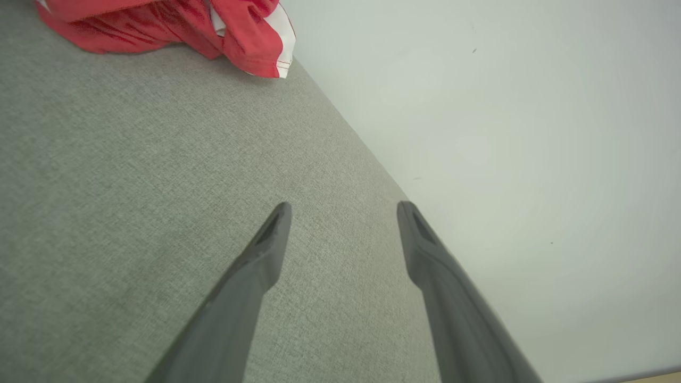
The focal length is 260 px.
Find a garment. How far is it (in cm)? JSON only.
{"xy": [160, 24], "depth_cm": 18.2}
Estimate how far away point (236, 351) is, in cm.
6.6
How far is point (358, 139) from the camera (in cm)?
43.7
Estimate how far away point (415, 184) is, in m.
0.700
